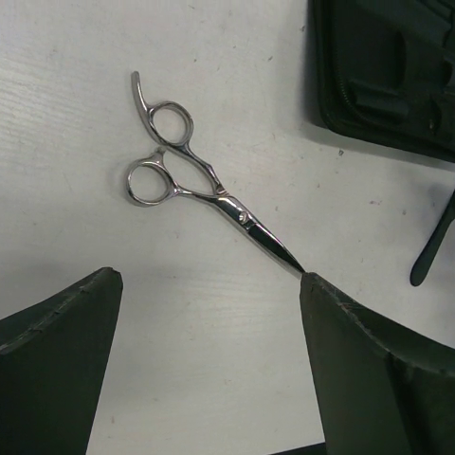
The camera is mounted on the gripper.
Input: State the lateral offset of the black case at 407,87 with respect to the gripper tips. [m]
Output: Right by 0.135 m.
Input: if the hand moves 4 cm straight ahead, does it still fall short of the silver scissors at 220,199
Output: Yes.
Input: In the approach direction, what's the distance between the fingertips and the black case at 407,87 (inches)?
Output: 7.3 in.
